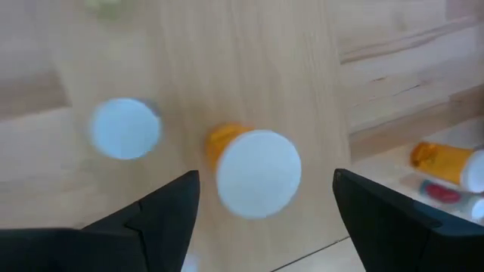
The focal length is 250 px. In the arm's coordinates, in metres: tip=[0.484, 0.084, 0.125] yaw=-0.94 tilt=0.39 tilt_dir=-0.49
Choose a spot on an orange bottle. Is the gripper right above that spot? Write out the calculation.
Orange bottle: at (253, 170)
Going straight down, the gripper lands at: (257, 173)
Error right in the image: about -0.002 m
Error up in the image: about 0.002 m
Image right, in the arm's axes = (cos(yaw), sin(yaw)) = (cos(-0.94), sin(-0.94)) = (0.590, -0.808)
Image up, in the arm's axes = (-sin(yaw), cos(yaw)) = (0.808, 0.590)
Move = error right * image right + error up * image up = -0.002 * (0.590, -0.808) + 0.002 * (0.808, 0.590) = (0.000, 0.003) m
Target = tip + move = (0.484, 0.084) + (0.000, 0.003) = (0.484, 0.087) m
Length of the move = sqrt(0.000^2 + 0.003^2) = 0.003 m
Lined up (within 0.02 m)? 0.003 < 0.02, so yes
